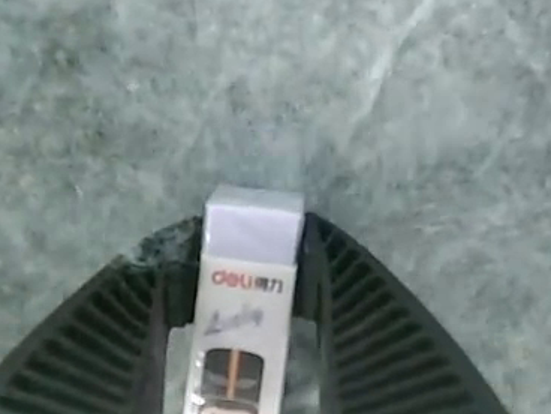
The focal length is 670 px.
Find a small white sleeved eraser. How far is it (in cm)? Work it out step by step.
Location: (240, 327)
Edge pixels: (193, 337), (288, 348)
Apparent span = √((288 - 193)² + (348 - 337)²) = 96 px
Real span ≈ 1.7 cm
Depth = focal length · real span / apparent span = 670 · 1.7 / 96 = 11.9 cm
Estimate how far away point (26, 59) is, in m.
0.146
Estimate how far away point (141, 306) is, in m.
0.106
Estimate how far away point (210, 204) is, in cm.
12.2
